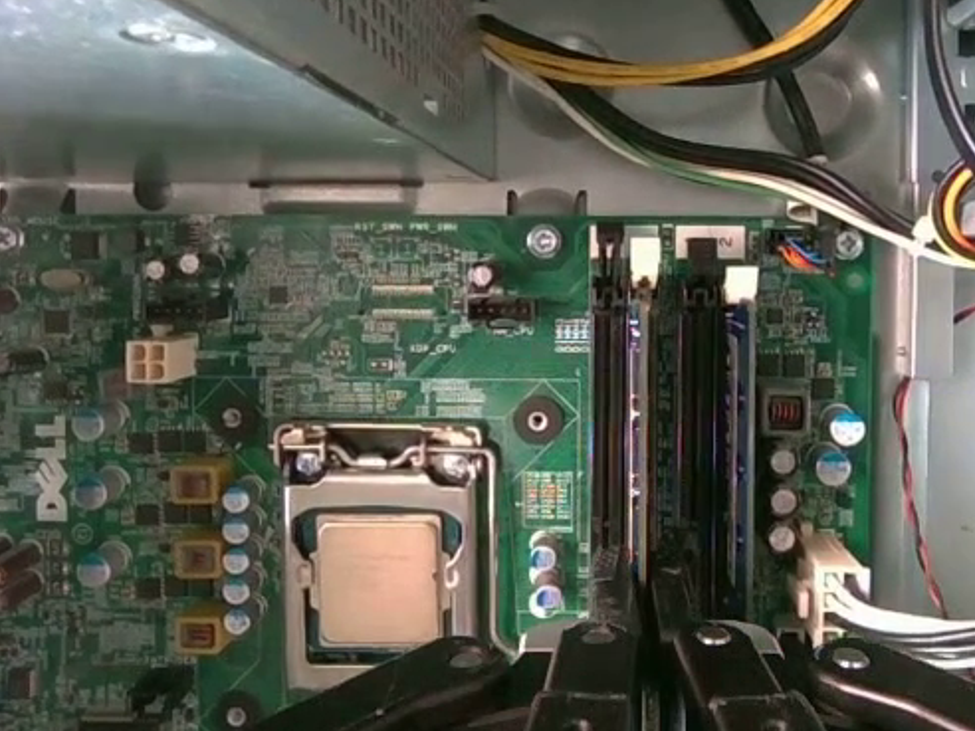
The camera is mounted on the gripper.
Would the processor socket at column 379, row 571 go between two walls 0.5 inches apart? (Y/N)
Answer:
N
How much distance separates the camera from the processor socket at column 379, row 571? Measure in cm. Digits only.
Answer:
18.6
